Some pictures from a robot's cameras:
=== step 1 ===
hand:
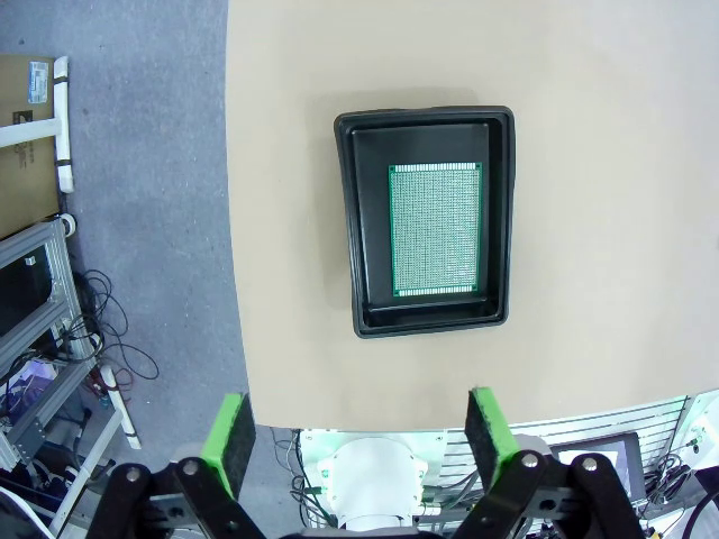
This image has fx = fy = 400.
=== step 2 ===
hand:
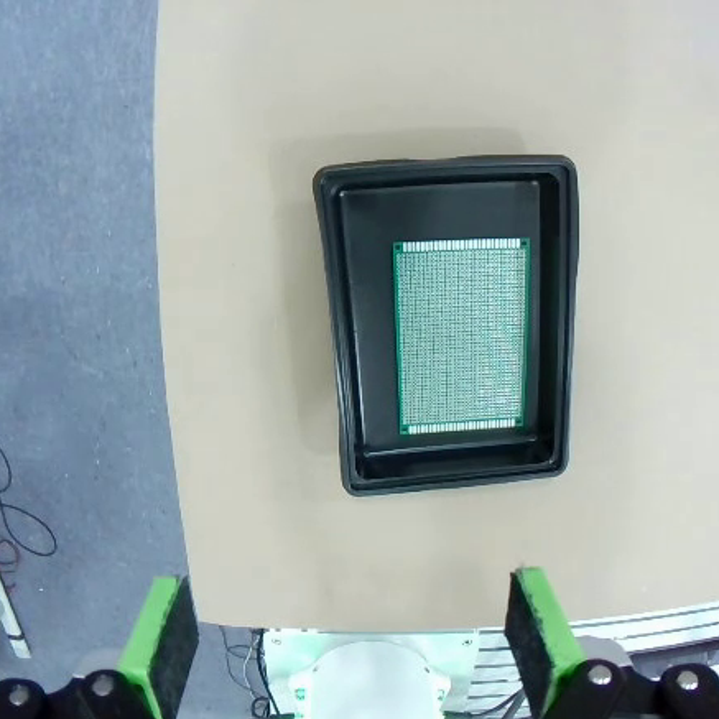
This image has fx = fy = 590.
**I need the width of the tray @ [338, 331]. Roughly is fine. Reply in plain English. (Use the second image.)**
13 centimeters wide.

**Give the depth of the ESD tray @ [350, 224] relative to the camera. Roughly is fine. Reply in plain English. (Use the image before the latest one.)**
31 centimeters, roughly.

